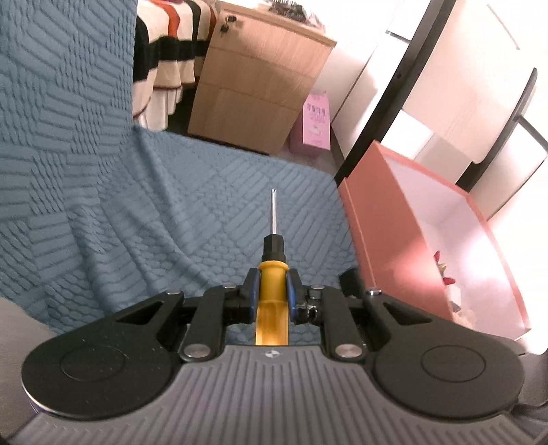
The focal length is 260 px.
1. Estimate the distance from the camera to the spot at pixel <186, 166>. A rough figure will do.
About 36 centimeters
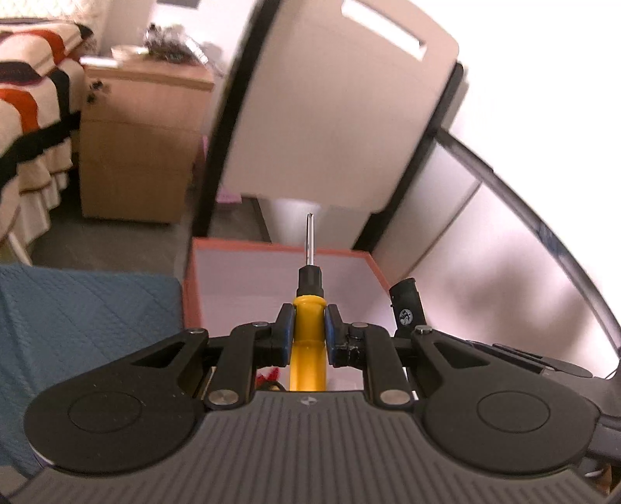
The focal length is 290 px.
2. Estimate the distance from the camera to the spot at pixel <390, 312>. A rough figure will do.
About 45 centimeters
